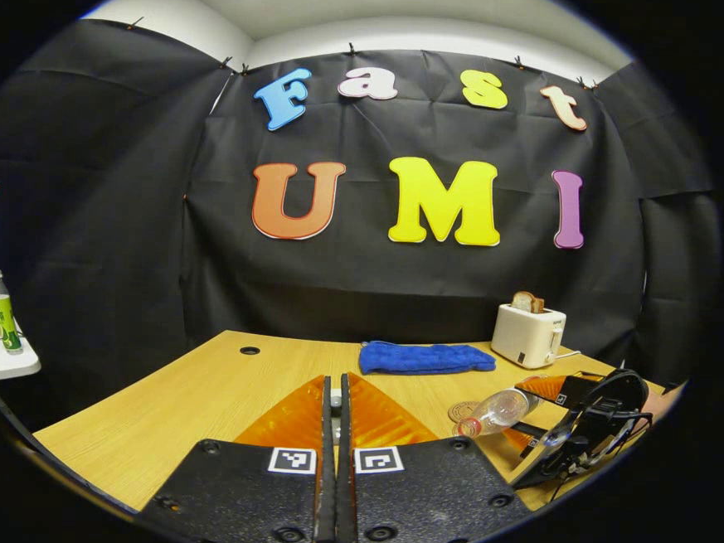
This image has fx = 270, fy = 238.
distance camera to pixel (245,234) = 77.5 cm
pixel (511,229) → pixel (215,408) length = 90.9 cm
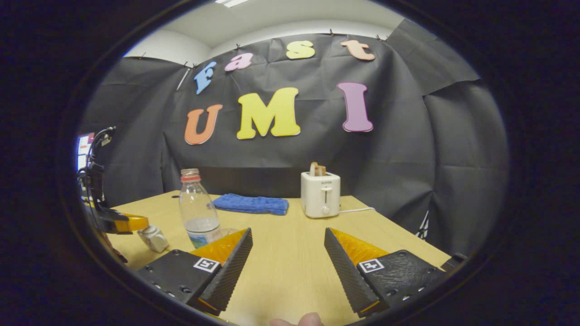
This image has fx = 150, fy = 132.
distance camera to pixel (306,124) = 71.4 cm
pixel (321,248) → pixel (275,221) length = 23.0 cm
